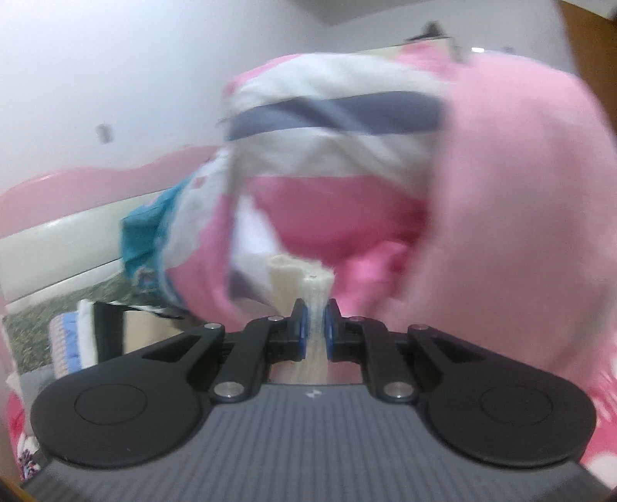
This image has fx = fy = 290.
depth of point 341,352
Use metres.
Point 341,352 sits about 0.092 m away.
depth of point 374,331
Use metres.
Point 374,331 sits about 0.089 m away.
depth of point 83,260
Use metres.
Point 83,260 sits about 0.734 m away.
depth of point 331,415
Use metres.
Point 331,415 sits about 0.051 m away.
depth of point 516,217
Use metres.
Point 516,217 sits about 0.151 m away.
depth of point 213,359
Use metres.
Point 213,359 sits about 0.076 m away.
